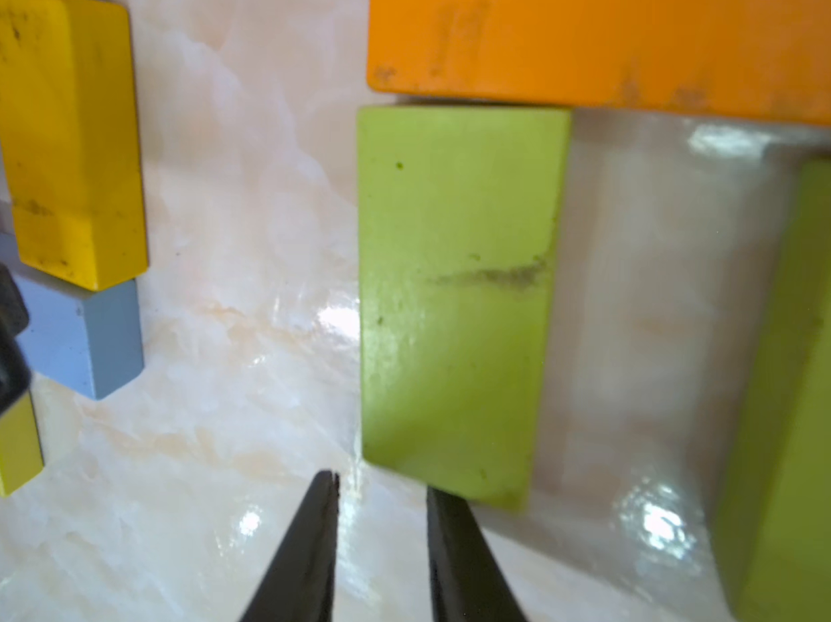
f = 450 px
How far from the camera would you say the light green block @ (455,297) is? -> 0.068 metres
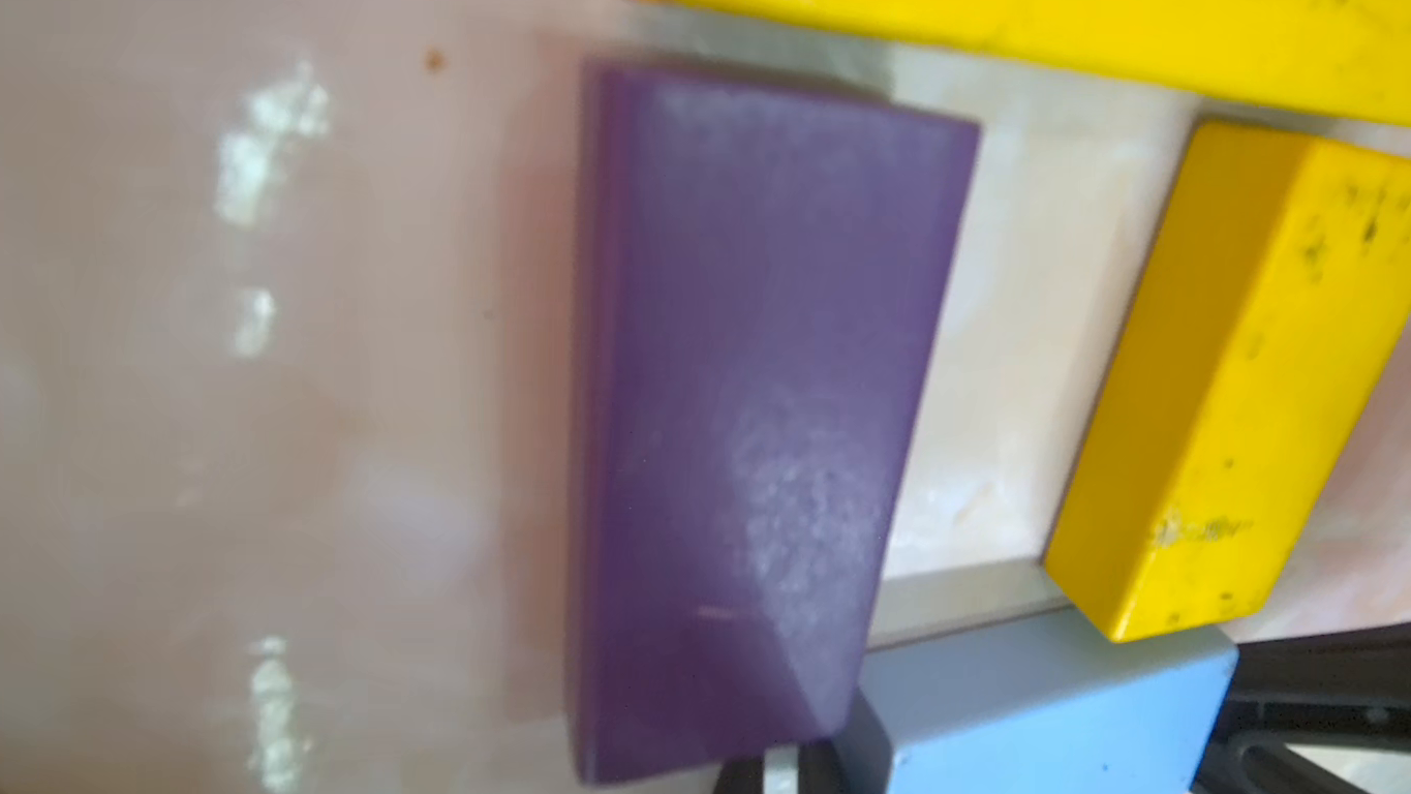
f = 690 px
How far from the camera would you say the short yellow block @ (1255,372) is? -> 0.077 metres
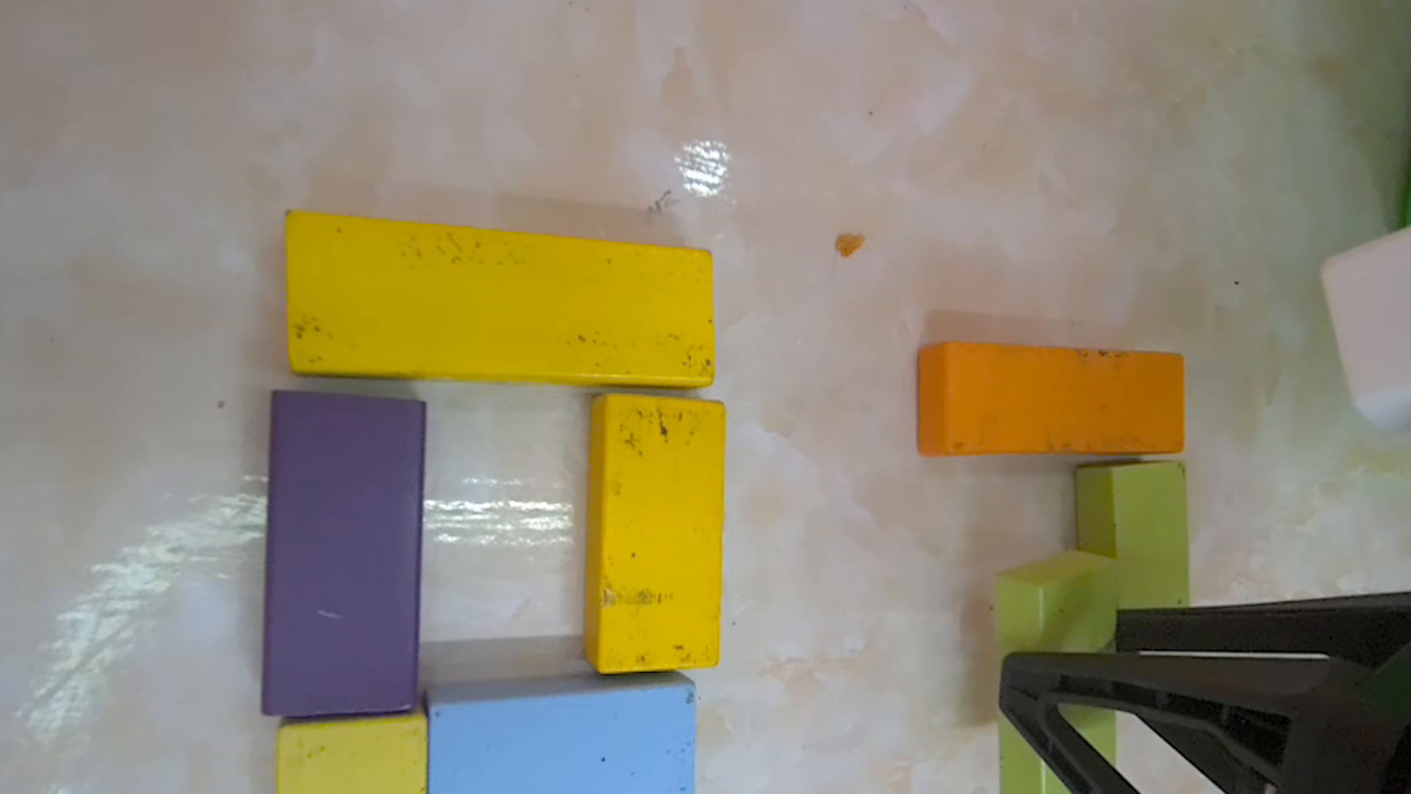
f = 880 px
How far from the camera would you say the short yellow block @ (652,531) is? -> 0.200 metres
